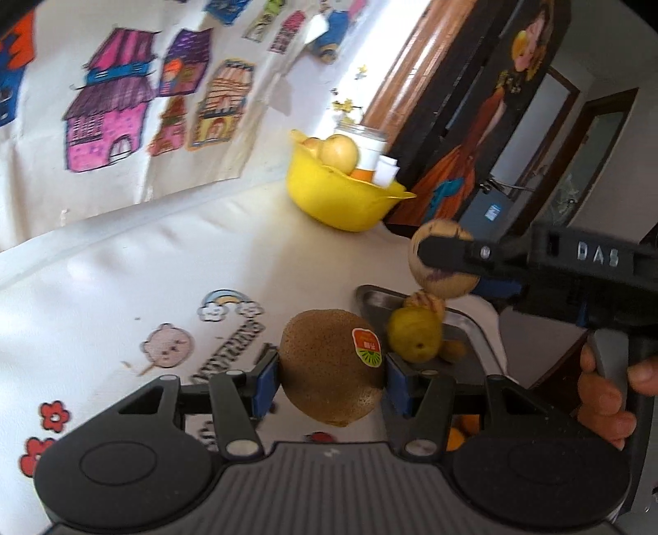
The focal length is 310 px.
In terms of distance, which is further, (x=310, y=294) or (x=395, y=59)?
(x=395, y=59)

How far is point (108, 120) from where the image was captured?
157 millimetres

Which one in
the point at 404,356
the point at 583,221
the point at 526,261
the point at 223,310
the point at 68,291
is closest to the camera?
the point at 526,261

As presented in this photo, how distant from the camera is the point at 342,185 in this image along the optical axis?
398 millimetres

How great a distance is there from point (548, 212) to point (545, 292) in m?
2.385

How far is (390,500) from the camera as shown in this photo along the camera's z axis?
0.044 metres

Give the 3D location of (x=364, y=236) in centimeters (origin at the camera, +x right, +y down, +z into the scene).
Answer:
(5.7, -8.3, 51.4)

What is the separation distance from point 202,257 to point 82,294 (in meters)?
0.129

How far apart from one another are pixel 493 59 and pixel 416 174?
47.5 cm

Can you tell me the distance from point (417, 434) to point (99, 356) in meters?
0.194

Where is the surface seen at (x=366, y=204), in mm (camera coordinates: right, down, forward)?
(50, -116, 423)

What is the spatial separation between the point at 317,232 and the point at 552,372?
3.132 feet

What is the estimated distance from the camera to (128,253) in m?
0.232

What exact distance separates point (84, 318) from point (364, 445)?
8.33 inches

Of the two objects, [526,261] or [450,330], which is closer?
[526,261]

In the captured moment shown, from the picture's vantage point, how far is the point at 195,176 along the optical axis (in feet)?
1.000

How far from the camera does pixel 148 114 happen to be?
0.618ft

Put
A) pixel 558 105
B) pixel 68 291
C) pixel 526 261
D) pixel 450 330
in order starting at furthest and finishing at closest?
1. pixel 558 105
2. pixel 450 330
3. pixel 68 291
4. pixel 526 261

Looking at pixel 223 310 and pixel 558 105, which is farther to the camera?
pixel 558 105

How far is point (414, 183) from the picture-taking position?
0.867 metres

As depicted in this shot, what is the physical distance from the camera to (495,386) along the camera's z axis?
8.4cm

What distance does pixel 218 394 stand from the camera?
8.4 cm

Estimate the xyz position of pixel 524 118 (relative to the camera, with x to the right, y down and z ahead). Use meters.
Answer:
(1.500, -1.298, 1.761)
